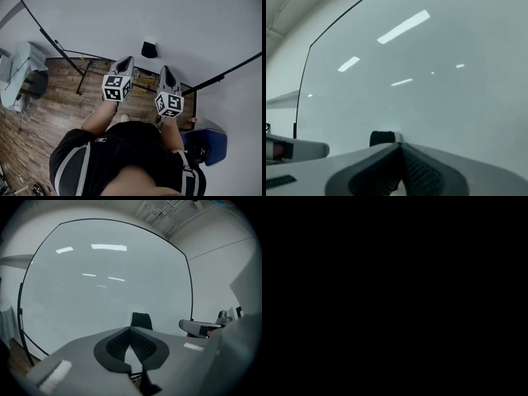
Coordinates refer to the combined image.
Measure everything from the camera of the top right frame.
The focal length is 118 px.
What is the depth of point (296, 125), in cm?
56.6
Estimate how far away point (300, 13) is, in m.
1.666
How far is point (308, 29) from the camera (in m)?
1.338
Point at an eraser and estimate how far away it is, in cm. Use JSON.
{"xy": [382, 138], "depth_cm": 20.0}
